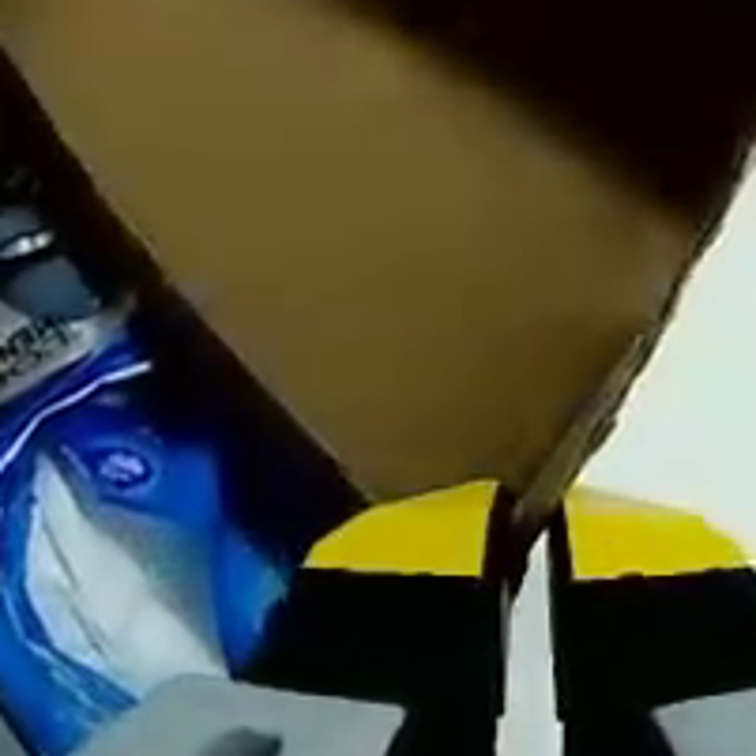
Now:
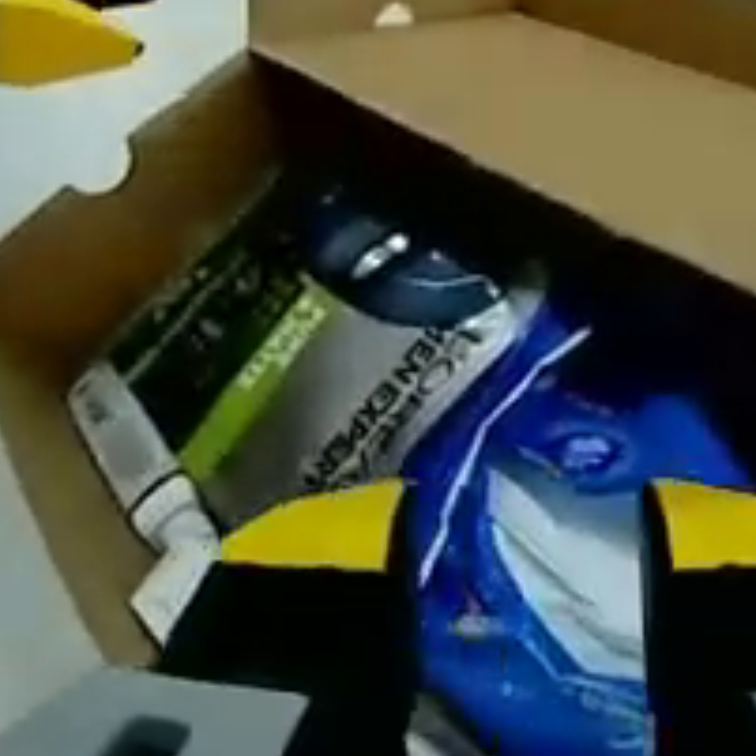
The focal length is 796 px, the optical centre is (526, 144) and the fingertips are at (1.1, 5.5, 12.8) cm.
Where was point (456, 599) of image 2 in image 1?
out of view
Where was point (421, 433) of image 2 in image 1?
out of view
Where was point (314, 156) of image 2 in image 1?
[13, 140]
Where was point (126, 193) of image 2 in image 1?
out of view
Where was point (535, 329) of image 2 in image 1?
[110, 348]
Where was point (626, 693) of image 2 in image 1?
[80, 676]
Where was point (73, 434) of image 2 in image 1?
out of view
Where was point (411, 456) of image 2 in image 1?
out of view
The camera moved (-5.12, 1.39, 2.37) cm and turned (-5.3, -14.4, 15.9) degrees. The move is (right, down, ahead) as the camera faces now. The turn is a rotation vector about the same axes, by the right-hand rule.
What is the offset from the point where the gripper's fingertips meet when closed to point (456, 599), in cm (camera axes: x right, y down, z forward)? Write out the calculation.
In image 1: out of view, so can't triangulate
Depth: about 16.7 cm
Right of the camera: about -1.7 cm
Down from the camera: about 10.9 cm
From the fingertips = (right, down, depth) - fingertips = (-1.7, 10.9, 16.7) - (1.1, 5.5, 12.8) = (-2.8, 5.4, 3.9) cm
Between the fingers? no
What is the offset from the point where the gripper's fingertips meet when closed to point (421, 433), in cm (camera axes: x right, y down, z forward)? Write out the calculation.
In image 1: out of view, so can't triangulate
Depth: about 19.8 cm
Right of the camera: about -2.7 cm
Down from the camera: about 7.6 cm
From the fingertips = (right, down, depth) - fingertips = (-2.7, 7.6, 19.8) - (1.1, 5.5, 12.8) = (-3.8, 2.1, 7.0) cm
Between the fingers? no
